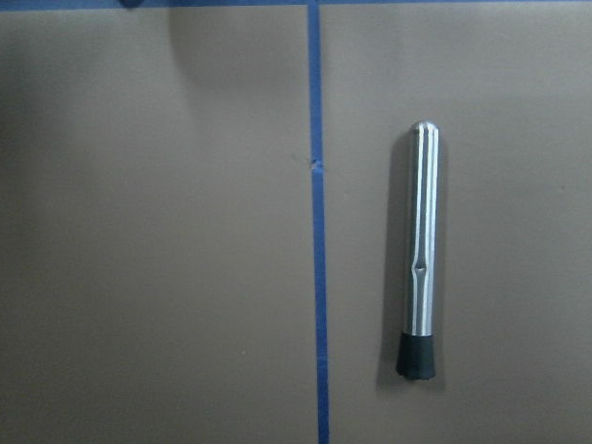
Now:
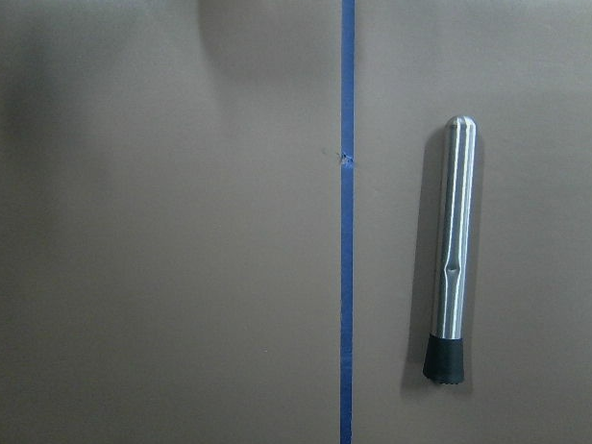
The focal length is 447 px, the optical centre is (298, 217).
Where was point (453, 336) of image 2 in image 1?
[423, 333]
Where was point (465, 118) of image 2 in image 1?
[428, 123]
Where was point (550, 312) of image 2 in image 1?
[515, 307]
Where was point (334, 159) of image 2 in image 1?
[305, 164]
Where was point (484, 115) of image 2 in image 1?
[447, 120]
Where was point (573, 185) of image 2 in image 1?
[532, 184]
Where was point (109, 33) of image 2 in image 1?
[83, 46]
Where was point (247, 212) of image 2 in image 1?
[221, 218]
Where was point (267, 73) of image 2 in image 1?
[238, 83]
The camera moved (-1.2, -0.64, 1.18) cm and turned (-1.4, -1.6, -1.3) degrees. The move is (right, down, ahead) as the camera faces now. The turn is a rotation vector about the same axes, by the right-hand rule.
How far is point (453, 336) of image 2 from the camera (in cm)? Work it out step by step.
Same point in image 1: (423, 333)
Lens distortion: small
Without the rotation = (423, 333) rotated by (1.4, 1.6, 1.3) degrees = (433, 325)
Parallax in x = 433 - 453 = -20 px
Pixels from centre = 433 - 298 = 135 px
Depth = (focal length × move right - pixels from centre × move ahead) / parallax = (447 × (-1.2) - 135 × 1.18) / (-20) = (-536.4 - 159.3) / (-20) = -695.7 / (-20) = 34.8 cm
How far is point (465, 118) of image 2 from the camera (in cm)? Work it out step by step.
Same point in image 1: (428, 123)
Lens distortion: small
Without the rotation = (428, 123) rotated by (1.4, 1.6, 1.3) degrees = (445, 114)
Parallax in x = 445 - 465 = -20 px
Pixels from centre = 445 - 298 = 147 px
Depth = (focal length × move right - pixels from centre × move ahead) / parallax = (447 × (-1.2) - 147 × 1.18) / (-20) = (-536.4 - 173.46) / (-20) = -709.86 / (-20) = 35.5 cm
